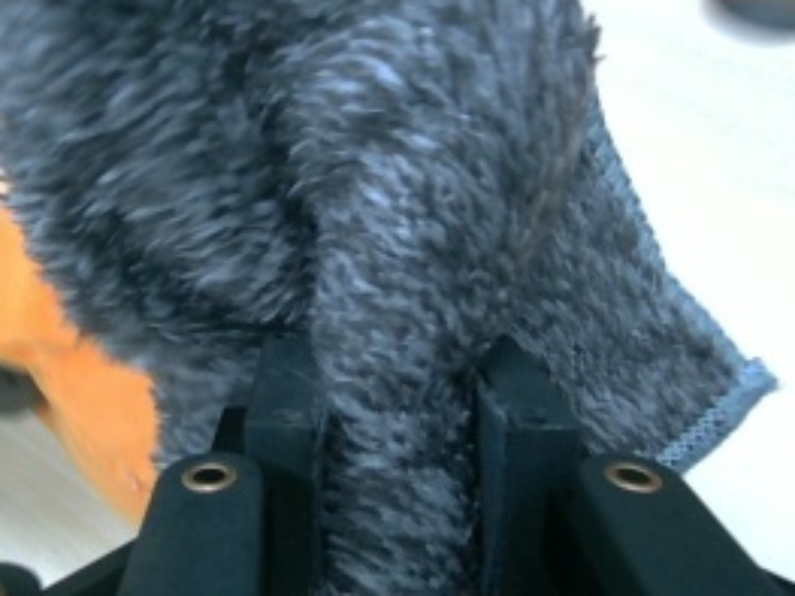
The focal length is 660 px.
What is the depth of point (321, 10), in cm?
7.5
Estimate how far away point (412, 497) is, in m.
0.079
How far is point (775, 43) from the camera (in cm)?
27.4
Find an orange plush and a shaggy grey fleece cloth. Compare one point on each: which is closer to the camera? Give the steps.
Orange plush: at (101, 409), depth ≈ 15.8 cm
Shaggy grey fleece cloth: at (300, 149), depth ≈ 7.9 cm
Comparison: 7.9 < 15.8
Closer: shaggy grey fleece cloth
